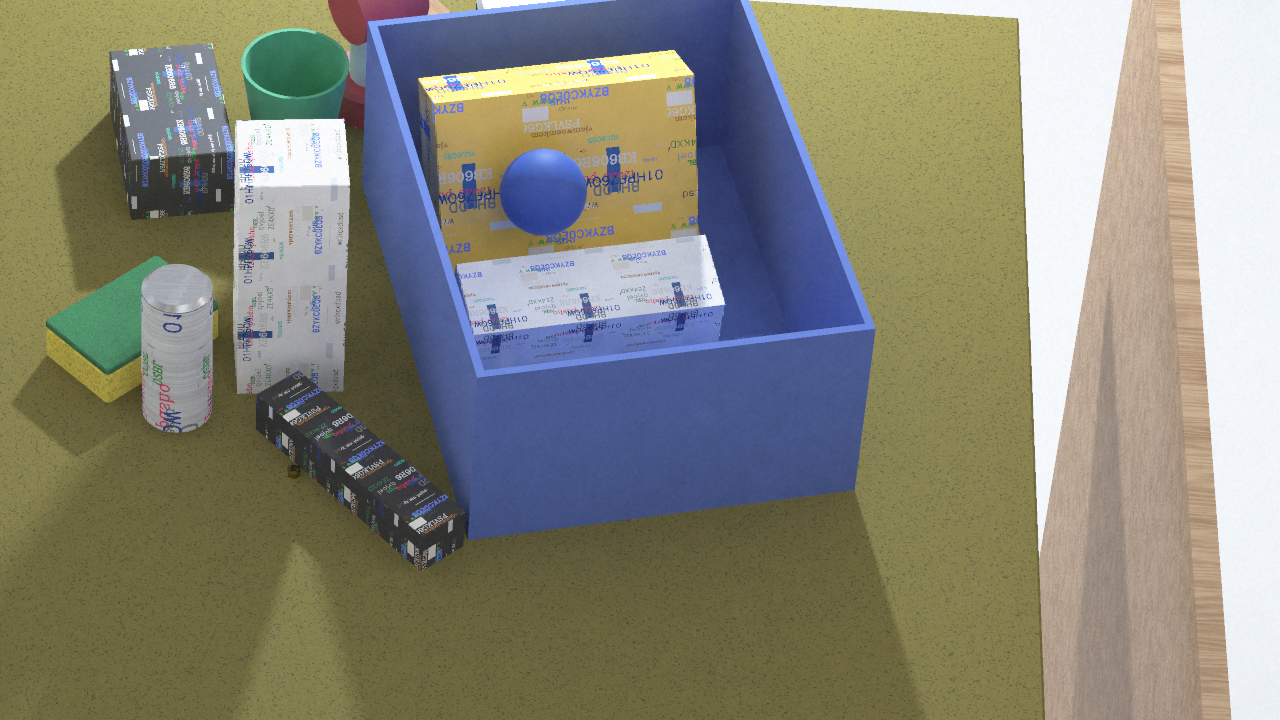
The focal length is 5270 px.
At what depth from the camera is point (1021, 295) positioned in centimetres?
416.1

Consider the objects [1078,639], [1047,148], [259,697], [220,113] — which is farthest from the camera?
[1047,148]

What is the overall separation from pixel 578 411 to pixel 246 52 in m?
0.498

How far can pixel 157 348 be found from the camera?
3929mm

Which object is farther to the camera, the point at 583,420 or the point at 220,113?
the point at 220,113

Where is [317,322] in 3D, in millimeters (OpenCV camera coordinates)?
(-244, -28, 3981)

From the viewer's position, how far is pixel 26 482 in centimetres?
394.6

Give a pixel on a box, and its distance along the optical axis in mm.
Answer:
(360, 470), 3922 mm

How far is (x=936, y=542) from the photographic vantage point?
3.960 m

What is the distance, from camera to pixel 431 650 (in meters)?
3.849

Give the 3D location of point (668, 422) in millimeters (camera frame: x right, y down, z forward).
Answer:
(21, 46, 3894)

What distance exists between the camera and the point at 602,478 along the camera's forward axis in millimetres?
3919

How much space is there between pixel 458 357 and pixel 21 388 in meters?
0.366

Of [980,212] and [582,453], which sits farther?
[980,212]

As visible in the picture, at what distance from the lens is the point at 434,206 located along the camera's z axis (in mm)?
4068

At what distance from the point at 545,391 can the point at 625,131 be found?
0.304 meters

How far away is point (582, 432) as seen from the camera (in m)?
3.879

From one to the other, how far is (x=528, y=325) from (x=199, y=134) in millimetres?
334
